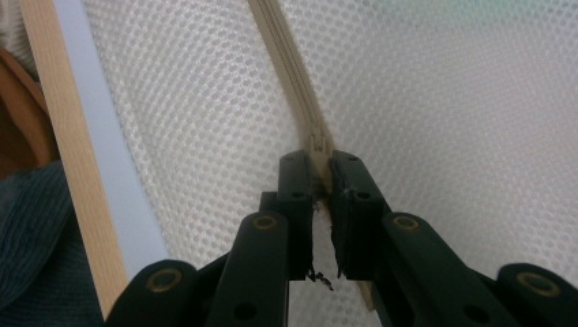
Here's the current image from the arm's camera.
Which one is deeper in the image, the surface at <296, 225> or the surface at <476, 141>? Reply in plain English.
The surface at <476, 141> sits farther back.
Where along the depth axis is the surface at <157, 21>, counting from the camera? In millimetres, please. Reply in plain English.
Close to 138 mm.
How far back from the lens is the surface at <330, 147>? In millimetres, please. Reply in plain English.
That's 110 mm.
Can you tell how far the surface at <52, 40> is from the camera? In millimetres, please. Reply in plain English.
Maybe 163 mm.
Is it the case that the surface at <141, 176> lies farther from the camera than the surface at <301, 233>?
Yes.
